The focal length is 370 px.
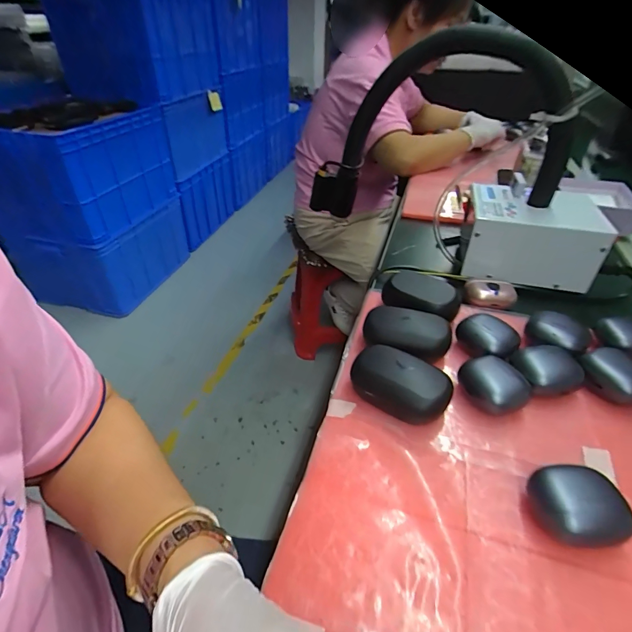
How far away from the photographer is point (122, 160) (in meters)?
1.376

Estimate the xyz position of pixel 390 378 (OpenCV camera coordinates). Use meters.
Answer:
(0.063, 0.053, 0.315)

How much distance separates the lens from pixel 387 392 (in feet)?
1.031

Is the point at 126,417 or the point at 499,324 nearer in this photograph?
the point at 126,417

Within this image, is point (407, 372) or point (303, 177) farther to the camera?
point (303, 177)

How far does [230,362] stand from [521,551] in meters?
1.223

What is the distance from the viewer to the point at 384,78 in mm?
431

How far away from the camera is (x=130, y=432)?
300 millimetres

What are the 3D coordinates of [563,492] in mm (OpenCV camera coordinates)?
(162, 116, 243)

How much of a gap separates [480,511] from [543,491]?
0.043 metres

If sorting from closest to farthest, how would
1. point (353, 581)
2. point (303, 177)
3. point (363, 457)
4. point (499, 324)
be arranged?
point (353, 581), point (363, 457), point (499, 324), point (303, 177)

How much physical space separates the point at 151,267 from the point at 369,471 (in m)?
1.569

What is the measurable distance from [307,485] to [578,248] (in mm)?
403

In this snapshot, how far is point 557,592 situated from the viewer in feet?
0.735

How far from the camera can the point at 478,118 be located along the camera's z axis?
90.4cm

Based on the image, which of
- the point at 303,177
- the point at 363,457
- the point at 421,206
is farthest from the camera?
the point at 303,177

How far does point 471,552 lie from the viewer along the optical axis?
241 millimetres

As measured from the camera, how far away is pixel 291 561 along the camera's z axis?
23.7cm

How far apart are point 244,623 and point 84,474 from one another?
0.163 meters

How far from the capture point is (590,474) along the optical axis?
256 millimetres

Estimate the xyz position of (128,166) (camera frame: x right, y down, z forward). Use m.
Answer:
(-0.711, -0.566, 1.407)

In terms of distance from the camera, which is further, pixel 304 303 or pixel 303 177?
pixel 304 303

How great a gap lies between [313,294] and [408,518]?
1074 mm
